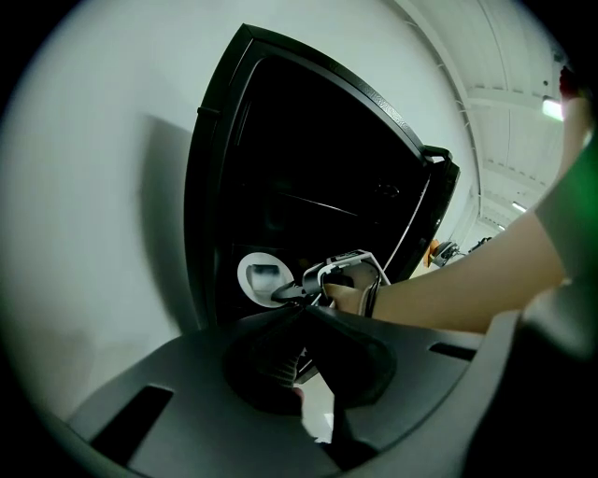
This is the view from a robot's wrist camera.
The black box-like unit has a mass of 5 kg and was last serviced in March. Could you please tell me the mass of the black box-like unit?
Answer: 5 kg
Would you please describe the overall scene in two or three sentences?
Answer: A wide, fisheye view shows a dark gripper in the foreground, with a person's bare arm reaching in from the right. Ahead is a black, box-like unit with a dark interior, set against a pale wall, and a round white object sits near its lower edge. Bright lights are visible on the white ceiling at the upper right.
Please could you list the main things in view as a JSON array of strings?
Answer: ["black box-like unit", "round white object", "person's arm", "dark gripper", "pale wall", "white ceiling", "ceiling lights"]
closest to cam between the spot at (263, 279) and the spot at pixel (208, 313)?
Answer: spot at pixel (208, 313)
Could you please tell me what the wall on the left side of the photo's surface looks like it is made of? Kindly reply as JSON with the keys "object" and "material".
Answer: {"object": "wall", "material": "smooth, painted surface; the exact material underneath can't be seen"}
